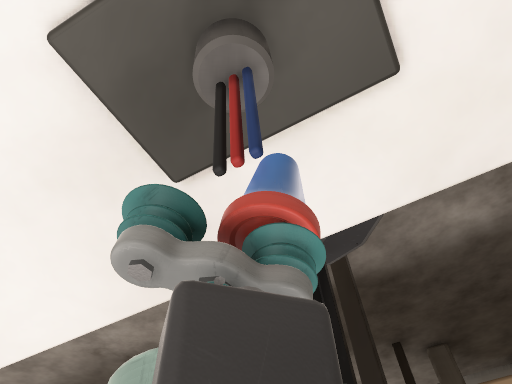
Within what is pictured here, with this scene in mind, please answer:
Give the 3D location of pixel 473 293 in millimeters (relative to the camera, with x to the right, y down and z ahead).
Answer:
(1132, 528, 2046)

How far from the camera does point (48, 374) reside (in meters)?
2.303

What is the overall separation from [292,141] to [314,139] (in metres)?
0.026

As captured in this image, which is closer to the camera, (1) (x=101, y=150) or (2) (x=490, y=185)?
(1) (x=101, y=150)

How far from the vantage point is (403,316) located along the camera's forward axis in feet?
7.036

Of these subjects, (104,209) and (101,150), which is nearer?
(101,150)

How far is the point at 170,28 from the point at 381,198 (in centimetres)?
33.4

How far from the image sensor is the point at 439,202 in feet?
5.292

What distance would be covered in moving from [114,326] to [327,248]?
1.285 m

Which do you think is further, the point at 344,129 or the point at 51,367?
the point at 51,367

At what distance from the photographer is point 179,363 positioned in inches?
2.42

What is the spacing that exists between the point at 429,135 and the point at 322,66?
16.9 cm

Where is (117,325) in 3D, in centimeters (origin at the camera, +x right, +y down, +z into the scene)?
(-71.5, 68.9, 202.8)

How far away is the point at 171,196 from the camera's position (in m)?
0.140

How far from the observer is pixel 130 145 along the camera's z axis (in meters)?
0.445

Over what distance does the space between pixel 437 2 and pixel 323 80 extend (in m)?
0.124

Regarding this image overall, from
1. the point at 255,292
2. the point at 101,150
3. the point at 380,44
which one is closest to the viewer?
the point at 255,292

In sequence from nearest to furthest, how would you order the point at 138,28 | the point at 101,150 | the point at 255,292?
the point at 255,292 < the point at 138,28 < the point at 101,150

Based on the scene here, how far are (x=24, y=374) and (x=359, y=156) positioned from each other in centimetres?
258.1

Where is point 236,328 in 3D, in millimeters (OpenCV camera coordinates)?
(-3, 24, 69)

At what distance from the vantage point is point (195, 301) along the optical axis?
0.071 metres

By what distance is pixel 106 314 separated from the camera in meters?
0.648

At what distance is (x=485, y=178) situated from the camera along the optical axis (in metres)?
1.545
